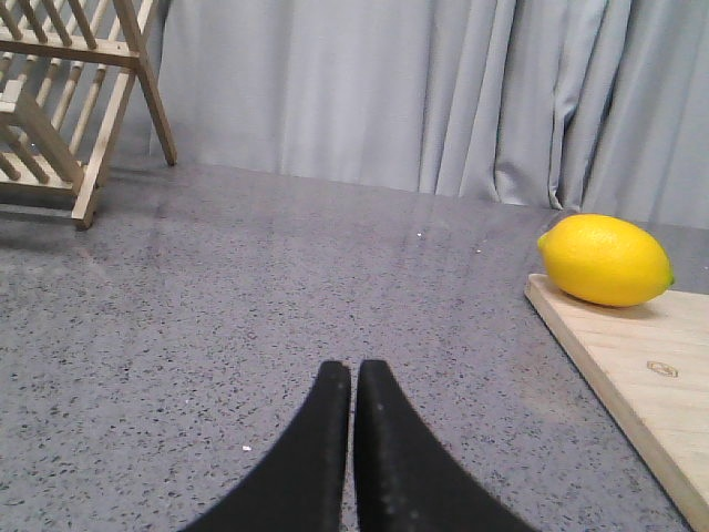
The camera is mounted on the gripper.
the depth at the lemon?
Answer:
The camera is 37.5 cm from the lemon.
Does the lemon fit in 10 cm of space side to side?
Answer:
Yes.
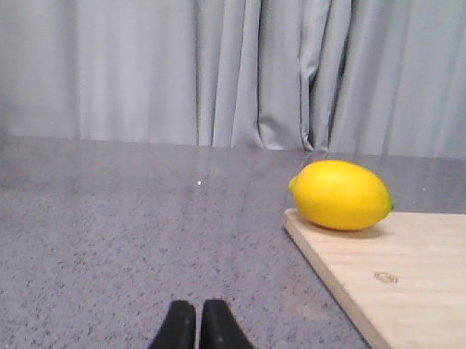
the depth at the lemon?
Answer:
The camera is 39.6 cm from the lemon.
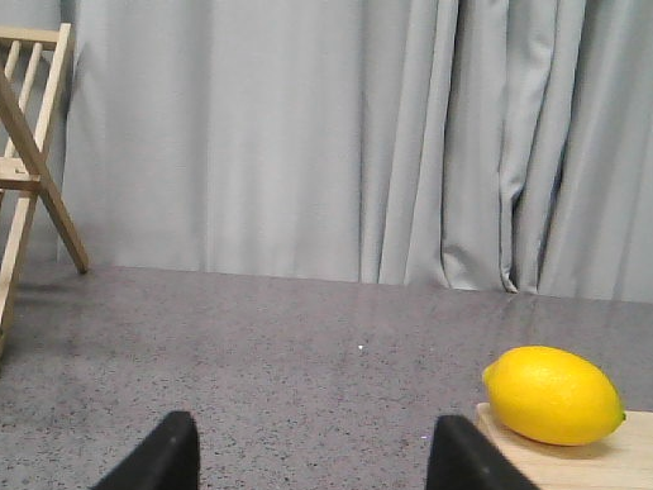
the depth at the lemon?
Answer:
The camera is 40.5 cm from the lemon.
